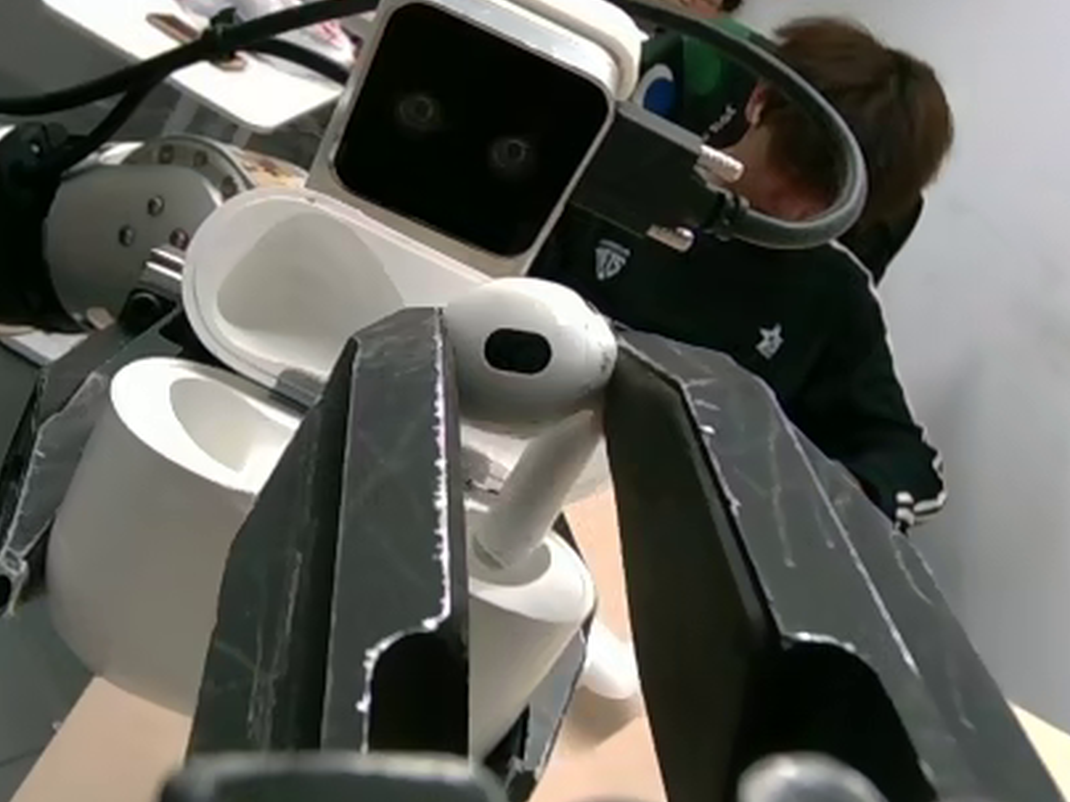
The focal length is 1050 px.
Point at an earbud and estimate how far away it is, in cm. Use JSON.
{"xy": [536, 353], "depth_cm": 9.5}
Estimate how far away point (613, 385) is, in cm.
9.6
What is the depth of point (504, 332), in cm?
9.6
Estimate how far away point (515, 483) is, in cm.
11.2
